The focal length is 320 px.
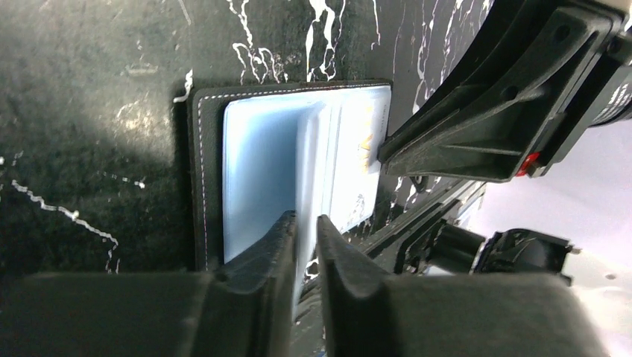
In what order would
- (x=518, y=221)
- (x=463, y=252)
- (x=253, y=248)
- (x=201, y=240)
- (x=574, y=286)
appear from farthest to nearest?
(x=518, y=221), (x=463, y=252), (x=574, y=286), (x=201, y=240), (x=253, y=248)

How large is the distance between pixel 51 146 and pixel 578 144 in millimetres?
687

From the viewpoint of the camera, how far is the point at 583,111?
6.75 inches

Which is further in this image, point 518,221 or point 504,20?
point 518,221

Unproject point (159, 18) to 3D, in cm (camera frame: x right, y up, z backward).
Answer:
(-4.7, 5.1, -10.1)

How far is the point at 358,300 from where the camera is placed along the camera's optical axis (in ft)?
0.140

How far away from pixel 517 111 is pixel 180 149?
180mm

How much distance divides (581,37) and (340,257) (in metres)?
0.157

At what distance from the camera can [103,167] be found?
0.101 metres

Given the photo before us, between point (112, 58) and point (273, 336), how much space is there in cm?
9.0

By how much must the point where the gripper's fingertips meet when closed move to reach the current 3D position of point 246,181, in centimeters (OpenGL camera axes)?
(-2.5, 1.8, 1.0)

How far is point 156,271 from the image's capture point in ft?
0.420

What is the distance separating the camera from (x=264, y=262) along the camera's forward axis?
0.086 meters

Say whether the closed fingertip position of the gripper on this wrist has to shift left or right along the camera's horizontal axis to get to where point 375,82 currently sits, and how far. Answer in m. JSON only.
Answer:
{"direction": "right", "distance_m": 0.045}

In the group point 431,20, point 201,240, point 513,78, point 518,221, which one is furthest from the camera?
point 518,221

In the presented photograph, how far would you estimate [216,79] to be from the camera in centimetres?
12.3

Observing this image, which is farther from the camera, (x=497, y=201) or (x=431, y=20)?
(x=497, y=201)

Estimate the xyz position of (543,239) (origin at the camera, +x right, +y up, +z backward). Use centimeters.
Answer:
(27.3, -6.7, -37.3)

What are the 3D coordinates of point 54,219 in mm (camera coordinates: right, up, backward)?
(-77, -11, -95)

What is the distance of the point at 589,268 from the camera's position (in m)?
0.336

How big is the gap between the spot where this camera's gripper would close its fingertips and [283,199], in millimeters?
19

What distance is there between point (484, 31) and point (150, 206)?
0.206 m

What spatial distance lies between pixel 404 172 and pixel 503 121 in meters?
0.063

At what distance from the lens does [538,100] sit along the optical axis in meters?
0.172

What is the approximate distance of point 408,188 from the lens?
323 millimetres

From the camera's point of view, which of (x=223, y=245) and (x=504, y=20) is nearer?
(x=223, y=245)

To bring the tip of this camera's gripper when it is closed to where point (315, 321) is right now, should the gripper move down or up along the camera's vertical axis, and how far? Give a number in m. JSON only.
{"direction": "down", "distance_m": 0.097}
